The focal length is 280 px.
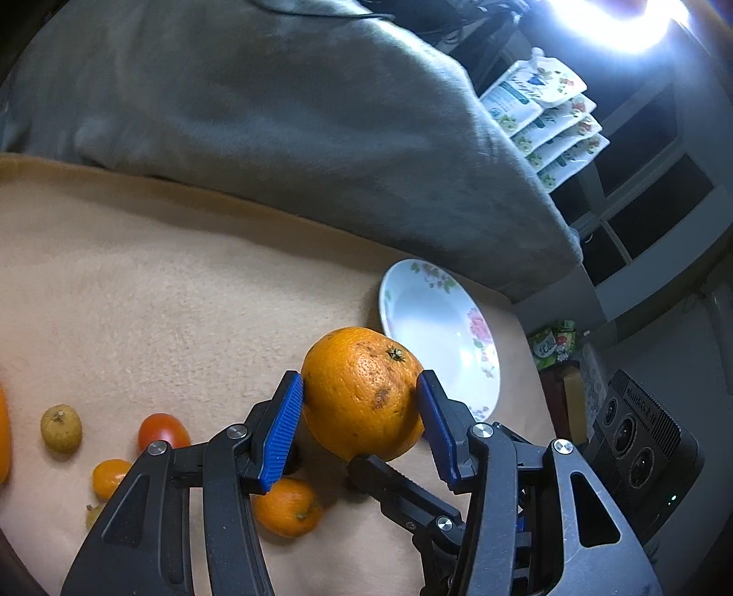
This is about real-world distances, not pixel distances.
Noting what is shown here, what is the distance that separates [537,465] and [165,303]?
0.661 feet

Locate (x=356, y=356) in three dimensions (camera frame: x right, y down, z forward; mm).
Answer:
(-2, 23, 123)

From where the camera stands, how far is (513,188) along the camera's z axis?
0.247 meters

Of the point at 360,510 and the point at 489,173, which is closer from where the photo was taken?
the point at 360,510

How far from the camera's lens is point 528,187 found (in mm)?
250

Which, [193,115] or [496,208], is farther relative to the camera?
[496,208]

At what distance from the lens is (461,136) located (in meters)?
0.185

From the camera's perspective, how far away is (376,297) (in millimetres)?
269

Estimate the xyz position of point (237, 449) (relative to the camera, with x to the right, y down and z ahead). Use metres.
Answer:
(-0.037, 0.043, 0.070)

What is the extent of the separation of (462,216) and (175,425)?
0.299 metres

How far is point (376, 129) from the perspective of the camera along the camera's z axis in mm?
172

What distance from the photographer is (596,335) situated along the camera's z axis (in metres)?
0.908

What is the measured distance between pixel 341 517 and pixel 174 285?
0.187m

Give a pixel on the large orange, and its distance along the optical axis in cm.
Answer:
(362, 394), 11.3 cm

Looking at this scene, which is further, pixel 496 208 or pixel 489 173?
pixel 496 208

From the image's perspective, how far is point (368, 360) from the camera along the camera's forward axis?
0.122 metres

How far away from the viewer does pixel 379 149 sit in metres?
0.183

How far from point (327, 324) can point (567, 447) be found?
0.607 feet
